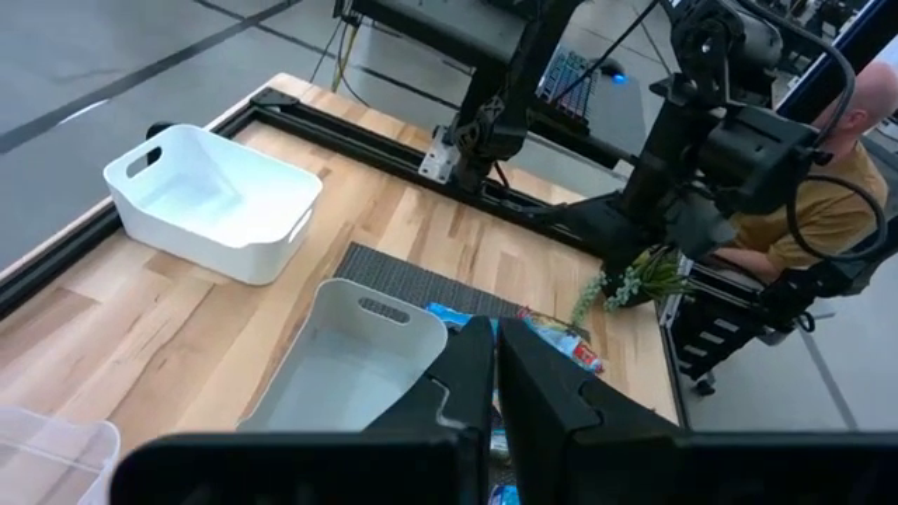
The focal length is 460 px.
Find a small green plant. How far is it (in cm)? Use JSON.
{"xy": [650, 281], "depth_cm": 86.5}
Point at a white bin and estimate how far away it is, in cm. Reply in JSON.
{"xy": [216, 204], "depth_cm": 77.0}
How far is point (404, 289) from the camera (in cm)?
77.5
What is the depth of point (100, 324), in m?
0.535
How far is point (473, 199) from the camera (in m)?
1.029
